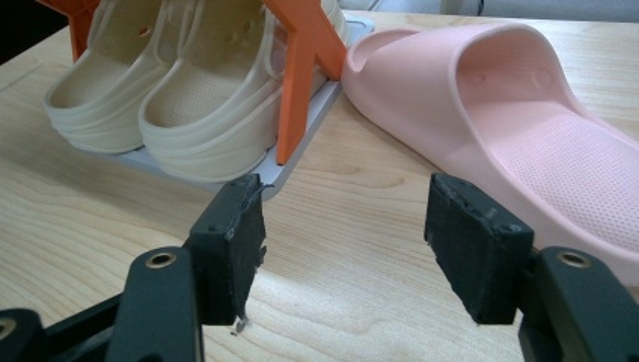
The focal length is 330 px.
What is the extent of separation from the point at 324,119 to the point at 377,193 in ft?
0.300

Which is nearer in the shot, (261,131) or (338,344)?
(338,344)

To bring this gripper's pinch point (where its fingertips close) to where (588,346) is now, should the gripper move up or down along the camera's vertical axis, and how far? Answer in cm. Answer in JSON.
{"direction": "down", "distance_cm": 1.8}

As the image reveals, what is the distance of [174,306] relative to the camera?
0.184 ft

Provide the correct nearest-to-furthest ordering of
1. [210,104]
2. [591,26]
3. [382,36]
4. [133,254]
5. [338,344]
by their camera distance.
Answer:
[338,344]
[133,254]
[210,104]
[382,36]
[591,26]

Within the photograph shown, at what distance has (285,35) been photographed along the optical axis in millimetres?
231

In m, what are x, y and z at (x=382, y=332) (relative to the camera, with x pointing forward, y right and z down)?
(0.173, 0.034, 0.081)

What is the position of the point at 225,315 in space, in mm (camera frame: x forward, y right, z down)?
(75, -21, 31)

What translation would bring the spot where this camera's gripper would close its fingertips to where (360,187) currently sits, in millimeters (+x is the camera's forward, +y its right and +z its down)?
(122, 21, -1)

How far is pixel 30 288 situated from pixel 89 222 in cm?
5.5

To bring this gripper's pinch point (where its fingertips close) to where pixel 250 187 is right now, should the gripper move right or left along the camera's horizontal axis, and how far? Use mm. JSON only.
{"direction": "left", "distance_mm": 29}

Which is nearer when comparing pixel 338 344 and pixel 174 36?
pixel 338 344

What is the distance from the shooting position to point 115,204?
10.30 inches

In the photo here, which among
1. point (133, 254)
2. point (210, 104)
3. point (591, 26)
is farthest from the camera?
point (591, 26)

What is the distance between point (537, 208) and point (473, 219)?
5.02 inches

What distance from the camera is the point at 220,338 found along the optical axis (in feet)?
0.602

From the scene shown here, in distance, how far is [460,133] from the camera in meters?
0.202

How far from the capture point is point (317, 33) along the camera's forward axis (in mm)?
236

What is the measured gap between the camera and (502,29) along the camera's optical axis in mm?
189

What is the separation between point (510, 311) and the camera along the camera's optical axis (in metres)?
0.075

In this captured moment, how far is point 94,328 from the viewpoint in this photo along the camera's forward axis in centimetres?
6.4

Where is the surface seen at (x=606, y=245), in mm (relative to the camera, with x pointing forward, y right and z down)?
(158, 139, 31)

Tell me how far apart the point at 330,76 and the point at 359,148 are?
0.075 meters

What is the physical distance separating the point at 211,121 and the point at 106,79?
0.562 feet

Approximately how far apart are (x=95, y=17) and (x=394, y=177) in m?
0.299

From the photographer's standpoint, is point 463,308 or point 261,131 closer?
point 463,308

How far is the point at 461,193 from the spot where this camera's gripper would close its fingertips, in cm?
3.9
